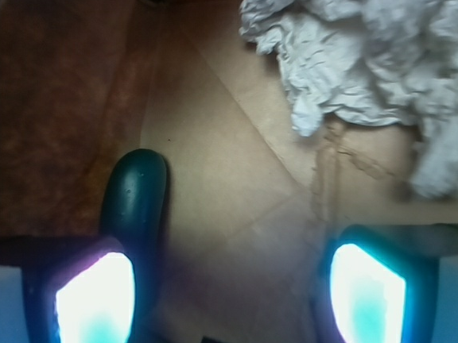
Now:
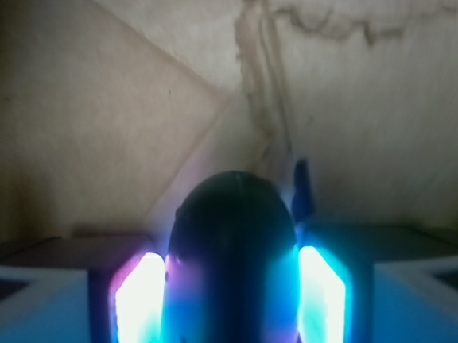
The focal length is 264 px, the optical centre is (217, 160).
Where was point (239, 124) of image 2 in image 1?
[303, 206]
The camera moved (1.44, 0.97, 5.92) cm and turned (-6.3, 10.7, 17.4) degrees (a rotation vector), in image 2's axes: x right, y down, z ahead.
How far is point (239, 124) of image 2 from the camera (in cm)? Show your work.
In image 1: (303, 206)
Lens distortion: small
Without the rotation = (303, 206) rotated by (6.3, -10.7, -17.4) degrees = (256, 156)
Shift in y = 156 - 124 = 32 px
Pixels from centre = 156 - 160 = -4 px
Depth = (focal length · move down - pixels from centre · move ahead) / shift = (264 · 0.97 - (-4) · 5.92) / 32 = (256.08 - (-23.68)) / 32 = 279.76 / 32 = 8.7 cm
